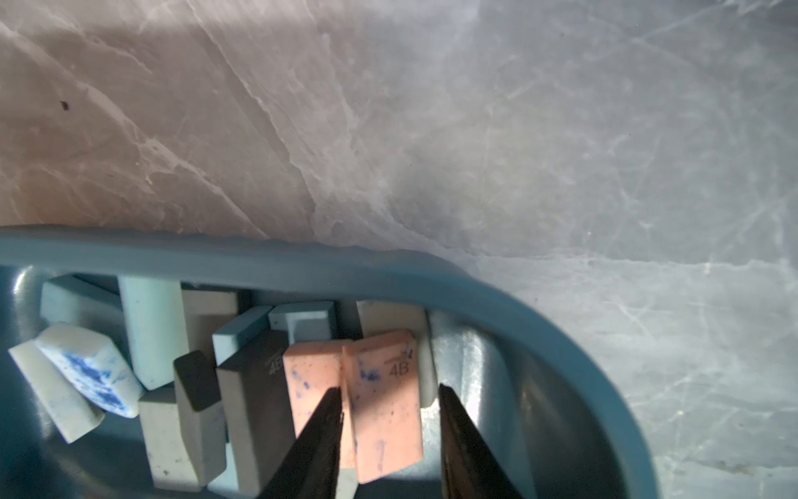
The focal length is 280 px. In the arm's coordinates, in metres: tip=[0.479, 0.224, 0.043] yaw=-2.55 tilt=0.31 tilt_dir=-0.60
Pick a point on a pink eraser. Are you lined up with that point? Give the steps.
Pink eraser: at (384, 389)
Where the gripper would land: (392, 403)
Error right in the picture ≈ -0.002 m
Error up in the picture ≈ 0.006 m
Picture right, in the arm's axes = (cos(yaw), sin(yaw)) = (cos(-2.55), sin(-2.55)) = (-0.830, -0.558)
Picture up, in the arm's axes = (-sin(yaw), cos(yaw)) = (0.558, -0.830)
Move = error right × picture right + error up × picture up = -0.002 × (-0.830, -0.558) + 0.006 × (0.558, -0.830) = (0.005, -0.004) m
Goal = tip + move = (0.479, 0.224) + (0.005, -0.004) = (0.484, 0.220) m
Distance to move = √(0.005² + (-0.004)²) = 0.006 m
Lined up (within 0.02 m)? 0.006 < 0.02, so yes
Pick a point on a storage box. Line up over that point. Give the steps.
Storage box: at (302, 263)
Where the gripper would land: (392, 403)
Error right in the picture ≈ -0.010 m
Error up in the picture ≈ 0.055 m
Picture right, in the arm's axes = (cos(yaw), sin(yaw)) = (cos(-2.55), sin(-2.55)) = (-0.830, -0.558)
Picture up, in the arm's axes = (-sin(yaw), cos(yaw)) = (0.558, -0.830)
Move = error right × picture right + error up × picture up = -0.010 × (-0.830, -0.558) + 0.055 × (0.558, -0.830) = (0.039, -0.040) m
Goal = tip + move = (0.479, 0.224) + (0.039, -0.040) = (0.518, 0.184) m
Distance to move = √(0.039² + (-0.040)²) = 0.056 m
Lined up to begin with (within 0.02 m)? 0.056 ≥ 0.02, so no
